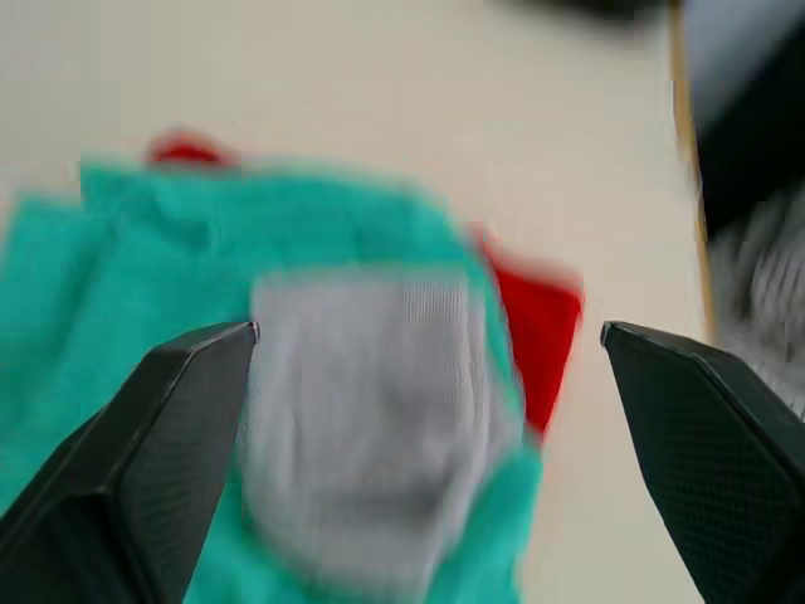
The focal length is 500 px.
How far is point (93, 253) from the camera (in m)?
0.221
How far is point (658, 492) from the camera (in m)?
0.083
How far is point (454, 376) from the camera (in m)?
0.198
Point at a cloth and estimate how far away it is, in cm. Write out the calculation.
Pixel: (379, 424)
Opposite edges: (246, 430), (519, 440)
Size in pixels = sqrt((519 - 246)^2 + (440 - 430)^2) = 273 px
True size ≈ 10.6 cm
Distance = focal length * true size / size in pixels = 500 * 10.6 / 273 = 19.4 cm
